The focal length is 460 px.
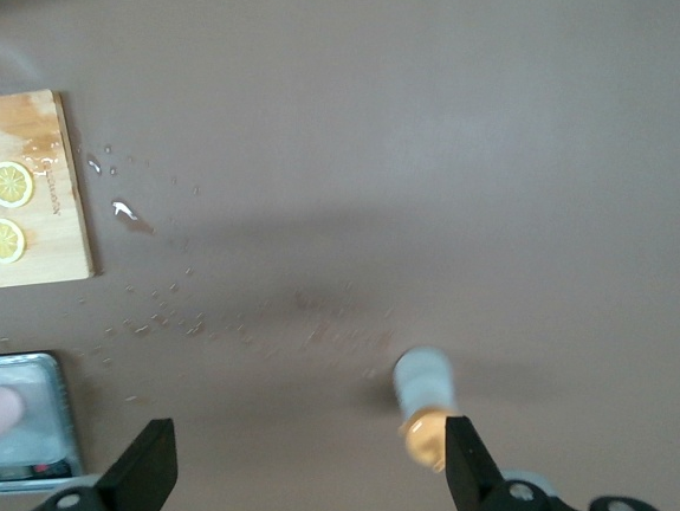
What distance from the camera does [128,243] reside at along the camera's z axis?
0.60m

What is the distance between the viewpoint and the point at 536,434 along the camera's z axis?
592mm

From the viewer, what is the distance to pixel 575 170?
1.755ft

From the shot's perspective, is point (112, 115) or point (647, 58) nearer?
point (647, 58)

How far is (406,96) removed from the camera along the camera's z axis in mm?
539

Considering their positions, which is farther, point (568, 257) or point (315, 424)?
point (315, 424)

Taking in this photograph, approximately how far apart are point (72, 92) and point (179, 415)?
44.7cm

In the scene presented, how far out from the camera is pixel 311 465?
2.066 ft

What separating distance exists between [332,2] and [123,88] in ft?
0.91

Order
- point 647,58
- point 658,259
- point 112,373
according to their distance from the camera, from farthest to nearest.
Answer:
point 112,373, point 658,259, point 647,58

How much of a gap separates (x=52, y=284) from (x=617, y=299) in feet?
2.41

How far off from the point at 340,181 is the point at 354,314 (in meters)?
0.17

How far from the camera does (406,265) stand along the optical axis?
572 millimetres

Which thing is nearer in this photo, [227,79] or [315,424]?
[227,79]

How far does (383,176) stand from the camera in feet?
1.83

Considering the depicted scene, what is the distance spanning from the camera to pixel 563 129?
1.734 feet

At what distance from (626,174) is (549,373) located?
0.849 ft

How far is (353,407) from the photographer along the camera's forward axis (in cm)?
61.0

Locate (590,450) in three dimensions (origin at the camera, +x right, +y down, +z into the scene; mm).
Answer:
(327, 254, 589)

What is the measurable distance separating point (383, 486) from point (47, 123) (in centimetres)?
64.5

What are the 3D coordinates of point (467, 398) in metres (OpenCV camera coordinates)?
(0.166, 0.186, 0.593)

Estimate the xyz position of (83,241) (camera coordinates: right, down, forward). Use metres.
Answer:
(-0.332, -0.018, 0.590)

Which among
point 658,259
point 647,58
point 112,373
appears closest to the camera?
point 647,58
